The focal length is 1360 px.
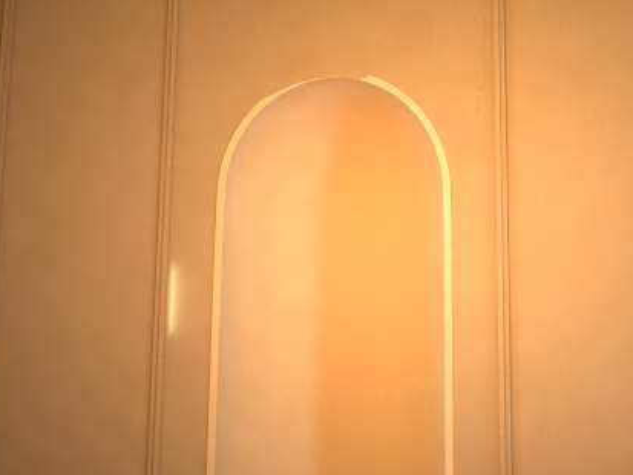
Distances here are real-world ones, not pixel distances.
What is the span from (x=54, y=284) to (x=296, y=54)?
4.48 feet

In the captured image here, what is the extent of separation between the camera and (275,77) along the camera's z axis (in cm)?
572

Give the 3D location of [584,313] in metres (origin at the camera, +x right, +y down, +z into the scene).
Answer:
(1.04, 0.29, 5.21)

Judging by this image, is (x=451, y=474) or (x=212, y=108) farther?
(x=212, y=108)

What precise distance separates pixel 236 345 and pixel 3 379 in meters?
0.93

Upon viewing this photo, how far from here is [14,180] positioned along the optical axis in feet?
18.1

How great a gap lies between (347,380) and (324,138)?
1.06 meters

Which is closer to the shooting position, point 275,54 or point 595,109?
point 595,109

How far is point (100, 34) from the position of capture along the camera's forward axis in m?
5.71

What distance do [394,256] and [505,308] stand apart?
2.42 ft

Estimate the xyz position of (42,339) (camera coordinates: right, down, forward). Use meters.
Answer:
(-1.06, 0.39, 5.41)

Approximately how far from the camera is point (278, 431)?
19.0 ft

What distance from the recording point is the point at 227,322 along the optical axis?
5.62m

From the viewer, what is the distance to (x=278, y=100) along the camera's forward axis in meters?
5.73

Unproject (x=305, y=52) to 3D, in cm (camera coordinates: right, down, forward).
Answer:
(-4, -78, 573)

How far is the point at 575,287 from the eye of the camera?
5240 mm

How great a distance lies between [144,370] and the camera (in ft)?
17.9

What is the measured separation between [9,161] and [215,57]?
0.94 m

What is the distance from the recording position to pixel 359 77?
568 cm

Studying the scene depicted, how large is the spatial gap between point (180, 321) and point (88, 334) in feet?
1.17
